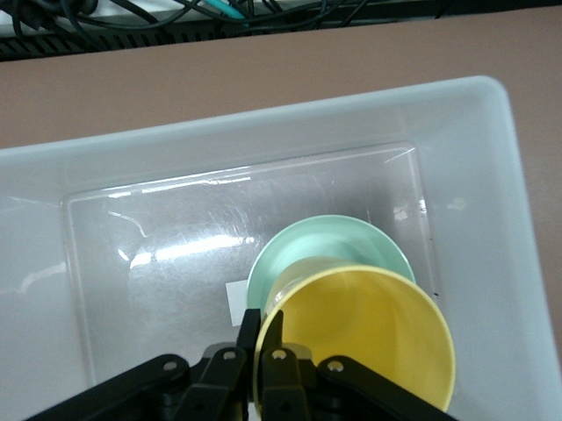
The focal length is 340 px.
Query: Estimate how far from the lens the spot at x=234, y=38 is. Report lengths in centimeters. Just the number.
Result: 28.9
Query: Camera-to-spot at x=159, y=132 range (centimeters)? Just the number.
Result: 18.4
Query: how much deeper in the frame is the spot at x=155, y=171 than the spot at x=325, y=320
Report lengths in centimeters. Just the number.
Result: 5.4
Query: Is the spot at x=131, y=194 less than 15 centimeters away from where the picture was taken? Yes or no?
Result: No.
